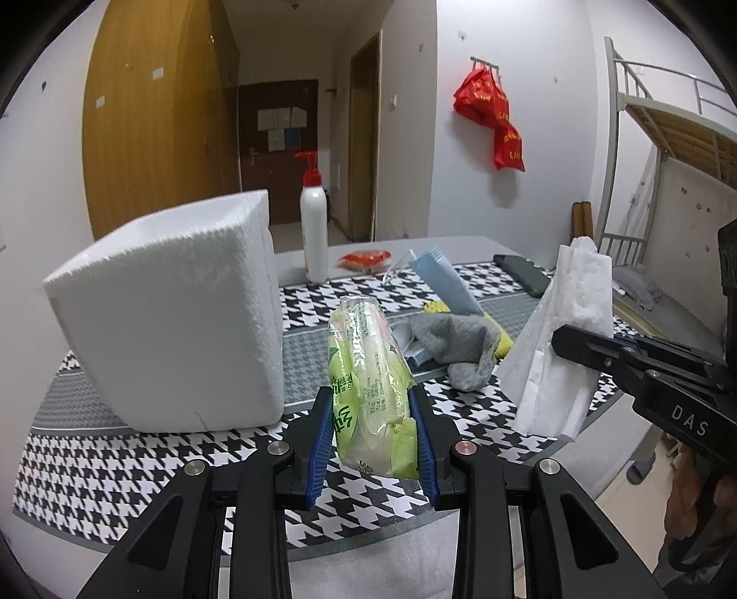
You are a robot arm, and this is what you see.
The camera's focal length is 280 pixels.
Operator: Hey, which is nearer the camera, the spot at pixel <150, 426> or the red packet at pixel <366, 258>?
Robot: The spot at pixel <150, 426>.
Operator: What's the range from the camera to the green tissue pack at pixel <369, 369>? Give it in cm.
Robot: Roughly 11.1 centimeters.
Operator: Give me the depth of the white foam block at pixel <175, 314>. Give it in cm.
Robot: Roughly 14.0 centimeters.
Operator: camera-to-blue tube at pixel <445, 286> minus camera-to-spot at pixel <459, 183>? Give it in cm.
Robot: Roughly -106.5 centimeters.
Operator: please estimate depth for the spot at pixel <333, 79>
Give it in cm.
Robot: Roughly 256.1 centimeters.
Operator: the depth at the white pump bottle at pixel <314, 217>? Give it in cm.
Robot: Roughly 37.3 centimeters.
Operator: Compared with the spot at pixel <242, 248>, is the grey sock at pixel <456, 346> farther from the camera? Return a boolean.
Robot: True
